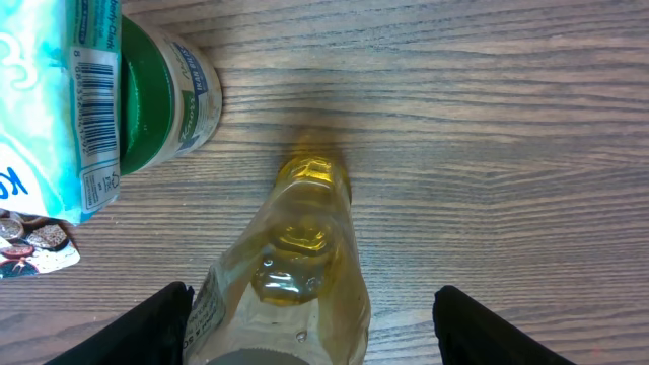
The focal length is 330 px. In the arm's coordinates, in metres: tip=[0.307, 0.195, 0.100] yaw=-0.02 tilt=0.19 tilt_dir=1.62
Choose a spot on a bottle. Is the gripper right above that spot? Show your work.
Bottle: at (280, 310)
Going straight down, the gripper lands at: (324, 196)
Gap right in the picture ≈ -0.008 m
Gap up in the picture ≈ 0.012 m, ignoring height (the point only appears below the landing spot because of the viewpoint)
Picture right, in the arm's axes = (cos(yaw), sin(yaw)) = (cos(-0.02), sin(-0.02)) = (1.000, -0.020)
Picture up, in the arm's axes = (-sin(yaw), cos(yaw)) = (0.020, 1.000)
Move = gap right × picture right + gap up × picture up = -0.008 × (1.000, -0.020) + 0.012 × (0.020, 1.000) = (-0.008, 0.012) m
Target = tip + move = (0.307, 0.195) + (-0.008, 0.012) = (0.299, 0.207) m
Distance to move = √((-0.008)² + 0.012²) = 0.014 m
Lined up (within 0.02 m)? 0.014 < 0.02, so yes
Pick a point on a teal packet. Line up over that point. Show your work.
Teal packet: at (59, 33)
Going straight down, the gripper lands at: (324, 196)
Gap right in the picture ≈ -0.063 m
Gap up in the picture ≈ 0.072 m
Picture right, in the arm's axes = (cos(yaw), sin(yaw)) = (cos(-0.02), sin(-0.02)) = (1.000, -0.020)
Picture up, in the arm's axes = (-sin(yaw), cos(yaw)) = (0.020, 1.000)
Move = gap right × picture right + gap up × picture up = -0.063 × (1.000, -0.020) + 0.072 × (0.020, 1.000) = (-0.062, 0.073) m
Target = tip + move = (0.307, 0.195) + (-0.062, 0.073) = (0.245, 0.268) m
Distance to move = √((-0.062)² + 0.073²) = 0.096 m
Already lined up (within 0.02 m)? 0.096 ≥ 0.02, so no
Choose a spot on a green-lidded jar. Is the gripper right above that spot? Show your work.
Green-lidded jar: at (172, 96)
Going straight down, the gripper lands at: (324, 196)
Gap right in the picture ≈ -0.059 m
Gap up in the picture ≈ 0.058 m
Picture right, in the arm's axes = (cos(yaw), sin(yaw)) = (cos(-0.02), sin(-0.02)) = (1.000, -0.020)
Picture up, in the arm's axes = (-sin(yaw), cos(yaw)) = (0.020, 1.000)
Move = gap right × picture right + gap up × picture up = -0.059 × (1.000, -0.020) + 0.058 × (0.020, 1.000) = (-0.058, 0.059) m
Target = tip + move = (0.307, 0.195) + (-0.058, 0.059) = (0.249, 0.254) m
Distance to move = √((-0.058)² + 0.059²) = 0.083 m
Lined up (within 0.02 m)? 0.083 ≥ 0.02, so no
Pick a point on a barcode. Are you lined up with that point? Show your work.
Barcode: at (95, 74)
Going straight down, the gripper lands at: (324, 196)
Gap right in the picture ≈ -0.064 m
Gap up in the picture ≈ 0.064 m
Picture right, in the arm's axes = (cos(yaw), sin(yaw)) = (cos(-0.02), sin(-0.02)) = (1.000, -0.020)
Picture up, in the arm's axes = (-sin(yaw), cos(yaw)) = (0.020, 1.000)
Move = gap right × picture right + gap up × picture up = -0.064 × (1.000, -0.020) + 0.064 × (0.020, 1.000) = (-0.063, 0.065) m
Target = tip + move = (0.307, 0.195) + (-0.063, 0.065) = (0.244, 0.260) m
Distance to move = √((-0.063)² + 0.065²) = 0.091 m
Lined up (within 0.02 m)? 0.091 ≥ 0.02, so no
